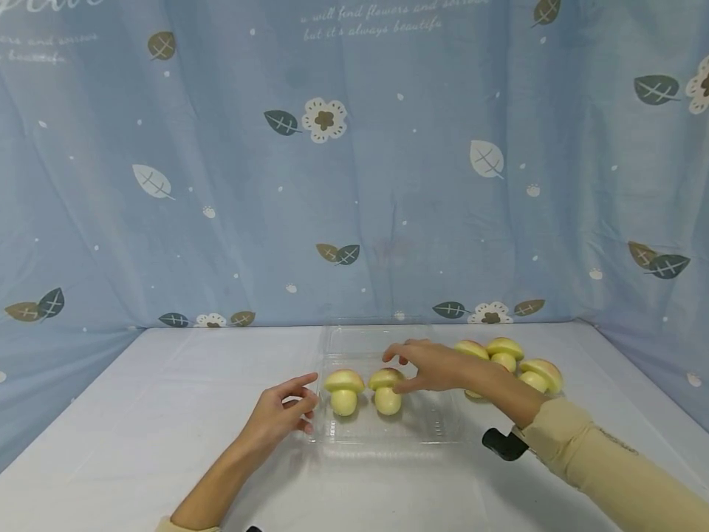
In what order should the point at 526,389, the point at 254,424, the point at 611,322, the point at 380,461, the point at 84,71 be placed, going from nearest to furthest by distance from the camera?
the point at 526,389 < the point at 254,424 < the point at 380,461 < the point at 84,71 < the point at 611,322

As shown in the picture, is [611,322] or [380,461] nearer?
[380,461]

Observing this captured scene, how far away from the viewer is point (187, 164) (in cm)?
61.9

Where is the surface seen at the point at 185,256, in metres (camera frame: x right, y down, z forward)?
(-0.352, -0.022, 0.697)

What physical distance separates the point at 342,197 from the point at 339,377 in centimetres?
36.0

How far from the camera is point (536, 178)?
63.5 centimetres

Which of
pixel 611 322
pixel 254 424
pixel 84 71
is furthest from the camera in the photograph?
pixel 611 322

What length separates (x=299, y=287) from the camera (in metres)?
0.726

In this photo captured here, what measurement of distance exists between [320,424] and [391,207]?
437mm

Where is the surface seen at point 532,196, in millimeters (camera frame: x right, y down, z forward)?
(327, -143, 646)

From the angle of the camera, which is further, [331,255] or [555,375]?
[331,255]

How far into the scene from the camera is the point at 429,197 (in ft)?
2.137

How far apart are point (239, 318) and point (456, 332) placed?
1.552 ft

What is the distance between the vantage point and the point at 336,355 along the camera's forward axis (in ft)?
2.065

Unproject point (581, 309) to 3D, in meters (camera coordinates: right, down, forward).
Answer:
(0.483, 0.104, 0.753)

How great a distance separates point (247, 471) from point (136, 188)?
1.874 feet

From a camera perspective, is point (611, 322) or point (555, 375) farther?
point (611, 322)

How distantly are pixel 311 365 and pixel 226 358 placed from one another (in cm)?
17.5

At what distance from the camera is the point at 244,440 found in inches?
15.71

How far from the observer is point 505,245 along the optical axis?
0.690m

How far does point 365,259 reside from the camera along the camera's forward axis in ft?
2.338

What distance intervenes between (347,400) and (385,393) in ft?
0.200

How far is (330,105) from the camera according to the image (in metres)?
0.582
